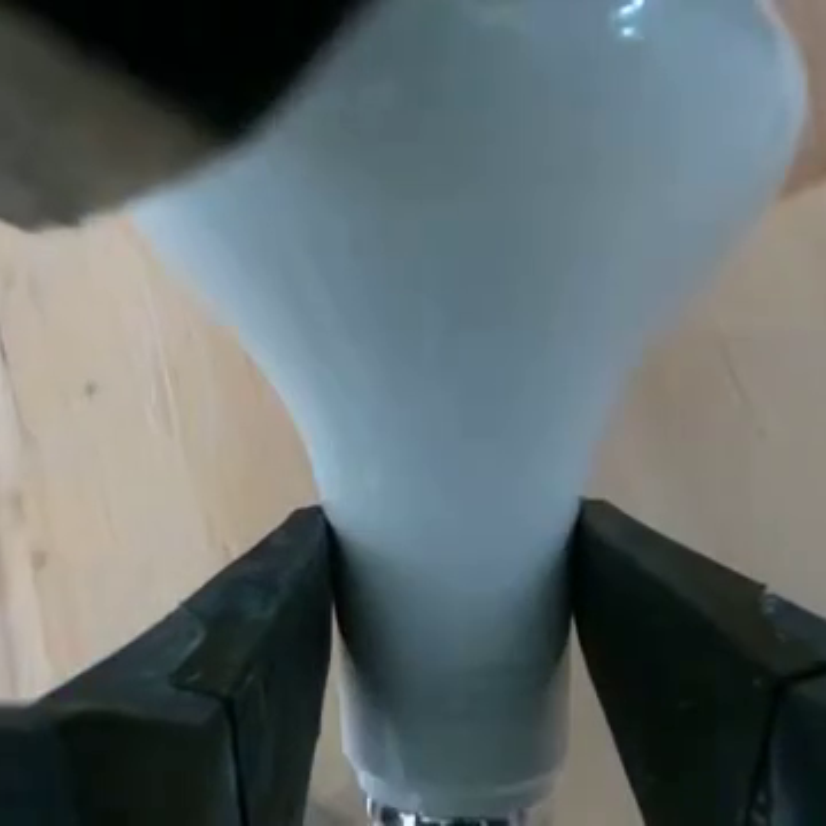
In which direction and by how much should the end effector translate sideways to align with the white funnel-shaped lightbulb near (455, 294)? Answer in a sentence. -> The side-to-side move that centers the gripper on the white funnel-shaped lightbulb near (455, 294) is 0.3 centimetres left.
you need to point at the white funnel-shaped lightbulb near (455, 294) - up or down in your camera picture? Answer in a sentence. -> Seen from the hand camera, aiming at the white funnel-shaped lightbulb near (455, 294) calls for a shift up.
